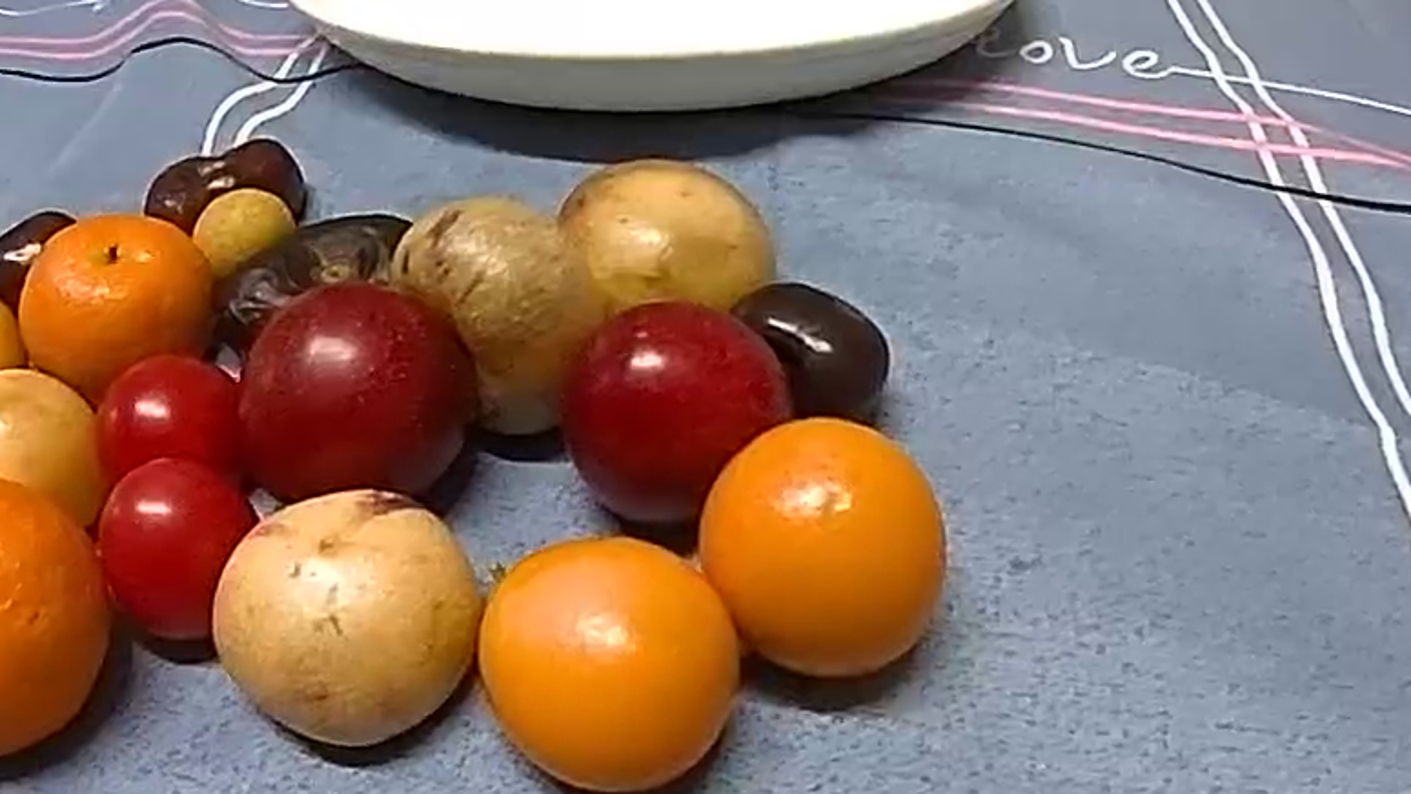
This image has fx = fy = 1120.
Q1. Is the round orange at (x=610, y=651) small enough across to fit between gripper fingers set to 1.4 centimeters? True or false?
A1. False.

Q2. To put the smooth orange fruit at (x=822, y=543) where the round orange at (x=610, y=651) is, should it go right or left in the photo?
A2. Left.

